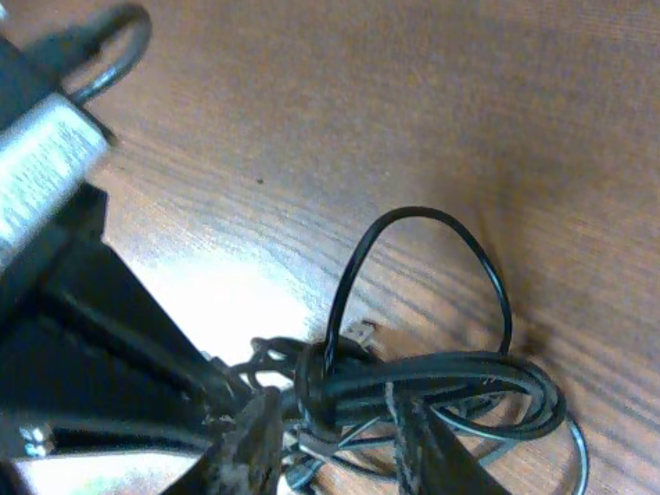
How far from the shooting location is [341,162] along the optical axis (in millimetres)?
226

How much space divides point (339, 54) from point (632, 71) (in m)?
0.133

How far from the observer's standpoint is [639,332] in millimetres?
150

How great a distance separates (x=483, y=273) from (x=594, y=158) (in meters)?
0.059

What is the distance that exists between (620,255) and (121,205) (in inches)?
12.65

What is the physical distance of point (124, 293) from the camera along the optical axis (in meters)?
0.121

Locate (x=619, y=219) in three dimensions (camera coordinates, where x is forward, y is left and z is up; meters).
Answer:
(0.155, -0.102, 0.010)

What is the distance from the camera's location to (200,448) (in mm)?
130

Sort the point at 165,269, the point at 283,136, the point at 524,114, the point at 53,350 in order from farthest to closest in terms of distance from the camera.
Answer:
the point at 165,269
the point at 283,136
the point at 524,114
the point at 53,350

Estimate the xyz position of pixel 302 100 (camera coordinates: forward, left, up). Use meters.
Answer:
(0.243, 0.014, 0.079)

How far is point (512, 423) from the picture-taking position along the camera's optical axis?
171 millimetres

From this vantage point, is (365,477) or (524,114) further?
(365,477)

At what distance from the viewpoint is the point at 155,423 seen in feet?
0.383

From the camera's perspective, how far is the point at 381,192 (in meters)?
0.211

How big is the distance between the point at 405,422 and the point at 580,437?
0.354 feet

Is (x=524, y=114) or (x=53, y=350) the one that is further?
(x=524, y=114)

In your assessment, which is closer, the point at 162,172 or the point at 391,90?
the point at 391,90

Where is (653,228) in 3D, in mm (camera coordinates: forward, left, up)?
(149, -110, 7)

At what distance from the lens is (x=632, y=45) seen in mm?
155

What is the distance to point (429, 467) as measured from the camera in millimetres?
67

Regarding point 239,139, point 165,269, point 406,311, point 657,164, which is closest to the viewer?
point 657,164

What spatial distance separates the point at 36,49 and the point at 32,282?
5.9cm

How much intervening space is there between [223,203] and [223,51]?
0.096 m
